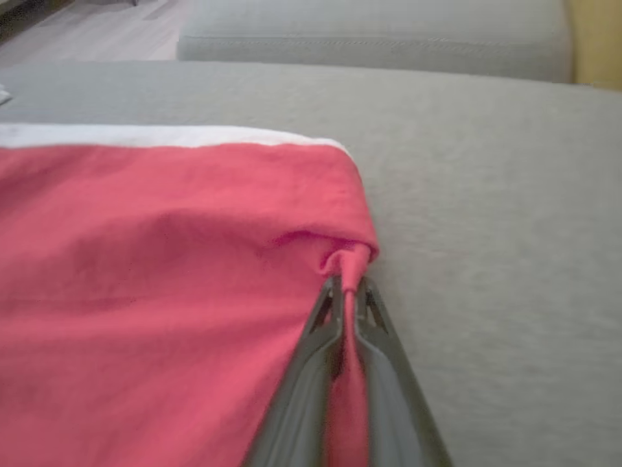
distance from the surface at column 474, row 156 to the surface at column 506, row 341 is roughly 0.12 m
The straight-line distance between the surface at column 403, row 232 and the surface at column 227, row 96 is 0.18 m.
Between the surface at column 227, row 96 and the surface at column 403, row 232, the lens is nearest to the surface at column 403, row 232.
The direct distance between the surface at column 357, row 94 and the surface at column 546, row 443 works out to 0.24 m.
From where the picture was taken, the surface at column 357, row 94 is about 0.25 m away.
